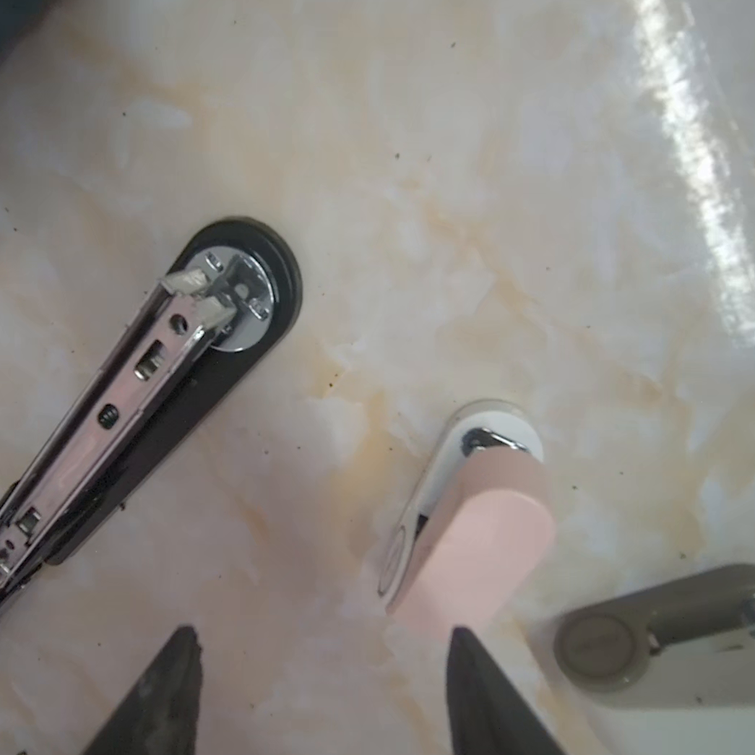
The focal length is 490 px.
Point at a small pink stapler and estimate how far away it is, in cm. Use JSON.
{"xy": [477, 530], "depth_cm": 11.3}
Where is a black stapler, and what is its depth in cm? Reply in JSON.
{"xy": [95, 454], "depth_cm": 14.4}
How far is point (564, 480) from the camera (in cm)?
14.4
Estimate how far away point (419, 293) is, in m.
0.136
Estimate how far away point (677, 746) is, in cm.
12.5
